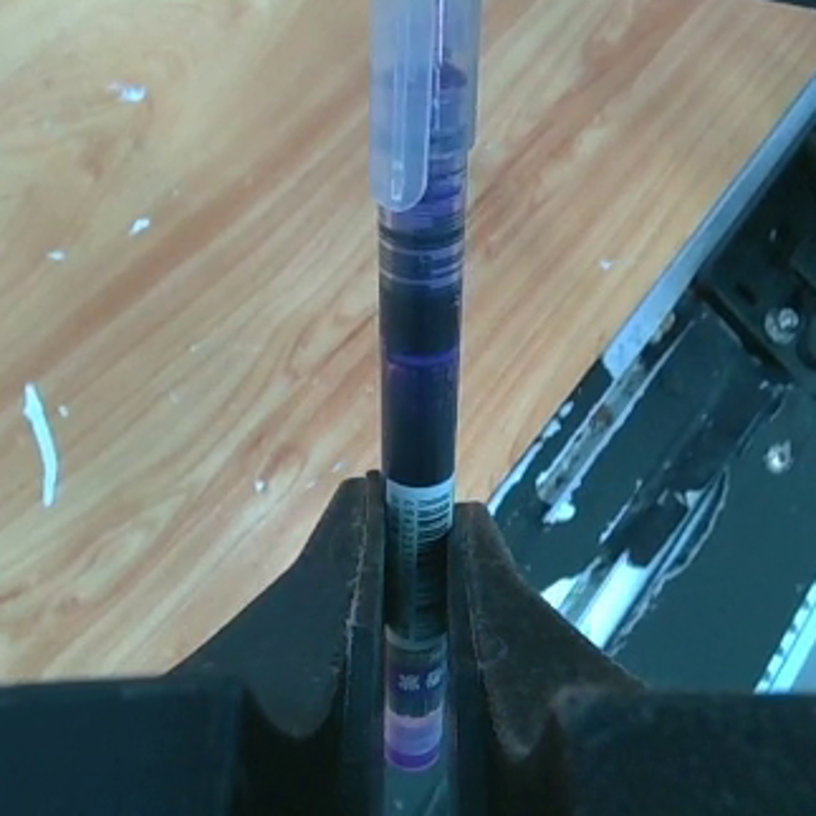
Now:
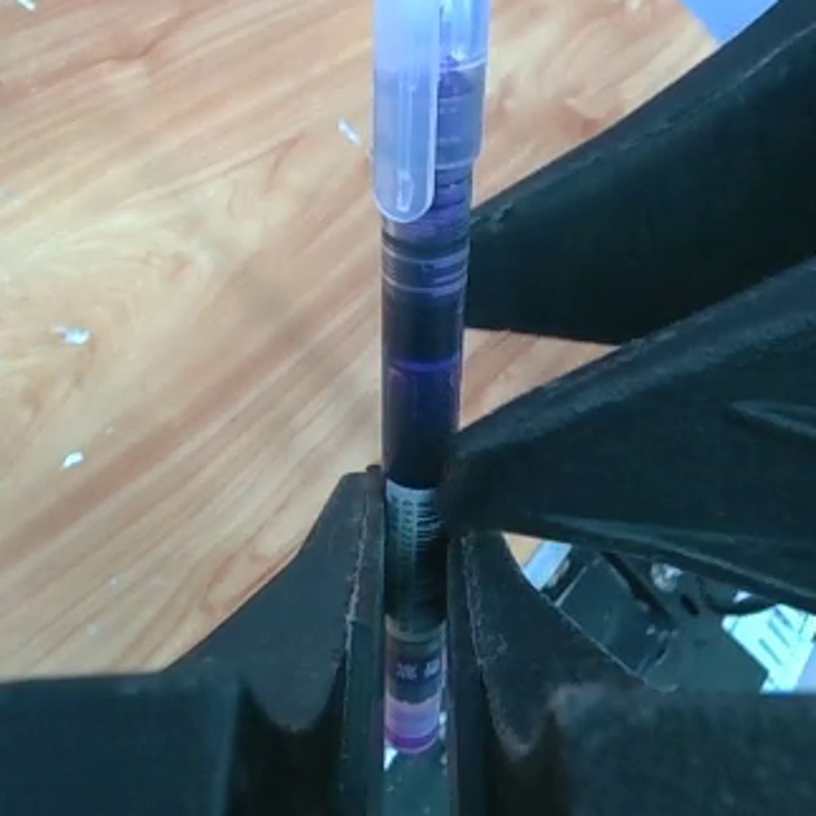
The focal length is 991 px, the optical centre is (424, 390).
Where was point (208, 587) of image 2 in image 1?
[291, 351]
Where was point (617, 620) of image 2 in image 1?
[727, 375]
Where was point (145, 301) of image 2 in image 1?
[202, 52]
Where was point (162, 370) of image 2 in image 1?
[227, 126]
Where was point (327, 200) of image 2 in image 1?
out of view
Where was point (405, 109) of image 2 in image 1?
moved
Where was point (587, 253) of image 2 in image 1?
moved
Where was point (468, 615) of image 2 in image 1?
on the gripper
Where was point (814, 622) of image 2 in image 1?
out of view
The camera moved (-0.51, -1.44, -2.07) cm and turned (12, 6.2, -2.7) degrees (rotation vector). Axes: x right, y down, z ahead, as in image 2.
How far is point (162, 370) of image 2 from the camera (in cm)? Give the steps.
Match in image 1: (227, 126)
Lens distortion: small
Corrected for the turn = (227, 126) rotated by (-12, -6.2, 2.7) degrees = (129, 324)
Parallax in y = 324 − 370 = -46 px
Pixels from centre = 324 − 390 = -66 px
Depth = (focal length × move down − pixels from centre × move ahead) ÷ parallax = (991 × (-1.44) − (-66) × (-2.07)) ÷ (-46) = (-1427.04 − 136.62) ÷ (-46) = -1563.66 ÷ (-46) = 34.0 cm
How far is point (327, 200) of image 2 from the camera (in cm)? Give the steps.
Match in image 1: out of view, so can't triangulate
Depth ≈ 40.3 cm
